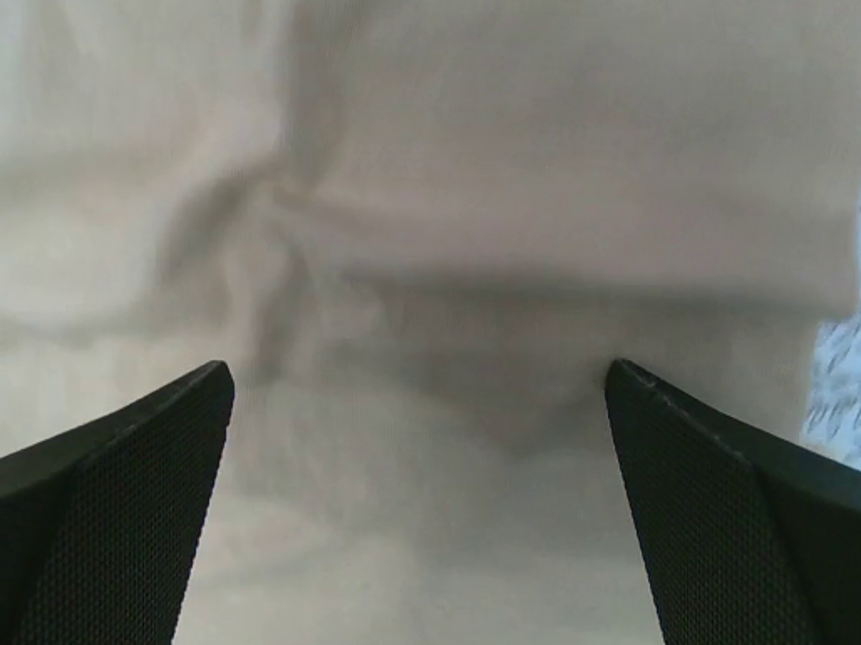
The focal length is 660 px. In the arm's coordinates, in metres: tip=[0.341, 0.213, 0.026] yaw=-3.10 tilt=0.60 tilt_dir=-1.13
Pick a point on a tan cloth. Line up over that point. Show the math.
Tan cloth: at (424, 218)
Spot straight below the gripper: (433, 353)
Gap right in the image ≈ -0.002 m
Gap up in the image ≈ 0.033 m
Image right, in the arm's axes = (cos(yaw), sin(yaw)) = (cos(-3.10), sin(-3.10)) = (-0.999, -0.042)
Image up, in the arm's axes = (-sin(yaw), cos(yaw)) = (0.042, -0.999)
Move = gap right · image right + gap up · image up = -0.002 · (-0.999, -0.042) + 0.033 · (0.042, -0.999) = (0.003, -0.033) m
New position = tip + move = (0.341, 0.213) + (0.003, -0.033) = (0.344, 0.180) m
Distance to move = √(0.003² + (-0.033)²) = 0.033 m
Lined up to begin with (within 0.02 m)? 0.033 ≥ 0.02, so no
